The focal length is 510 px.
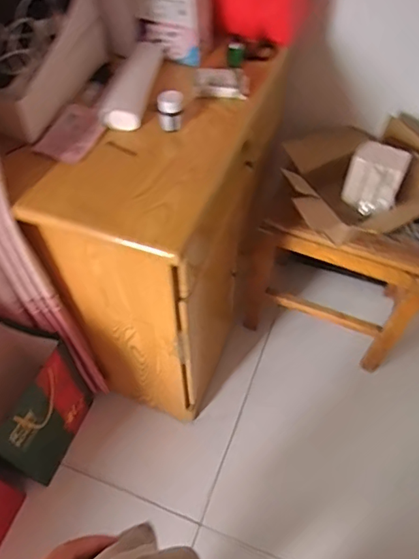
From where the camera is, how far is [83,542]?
365 mm

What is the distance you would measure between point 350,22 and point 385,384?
865 millimetres

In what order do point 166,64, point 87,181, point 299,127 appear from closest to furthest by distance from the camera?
point 87,181 → point 166,64 → point 299,127

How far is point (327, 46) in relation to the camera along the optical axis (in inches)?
38.21

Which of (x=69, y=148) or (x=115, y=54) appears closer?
(x=69, y=148)

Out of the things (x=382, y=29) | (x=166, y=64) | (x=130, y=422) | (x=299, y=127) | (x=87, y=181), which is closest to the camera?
(x=87, y=181)

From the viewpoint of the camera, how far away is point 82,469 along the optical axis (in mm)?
1188

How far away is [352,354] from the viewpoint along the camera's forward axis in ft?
4.322

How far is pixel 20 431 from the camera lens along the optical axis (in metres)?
0.922

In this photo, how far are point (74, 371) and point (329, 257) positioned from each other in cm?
57.2

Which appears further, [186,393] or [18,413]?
[186,393]

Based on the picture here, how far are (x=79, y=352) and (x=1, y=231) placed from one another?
391 mm

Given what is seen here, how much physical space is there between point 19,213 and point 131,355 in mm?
425

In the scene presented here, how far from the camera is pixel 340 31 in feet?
3.128

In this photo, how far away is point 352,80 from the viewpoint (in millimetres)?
1008

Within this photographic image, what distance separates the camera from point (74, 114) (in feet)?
2.413

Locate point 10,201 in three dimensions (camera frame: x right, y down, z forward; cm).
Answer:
(-26.9, -10.5, 67.2)

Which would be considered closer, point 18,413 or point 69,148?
point 69,148

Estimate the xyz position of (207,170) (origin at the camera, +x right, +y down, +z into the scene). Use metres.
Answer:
(-0.005, -0.151, 0.718)

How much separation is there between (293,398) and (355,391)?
0.180 meters

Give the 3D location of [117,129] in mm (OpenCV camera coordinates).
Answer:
(-133, -214, 732)

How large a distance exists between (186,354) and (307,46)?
605 millimetres

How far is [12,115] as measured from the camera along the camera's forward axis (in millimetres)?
673
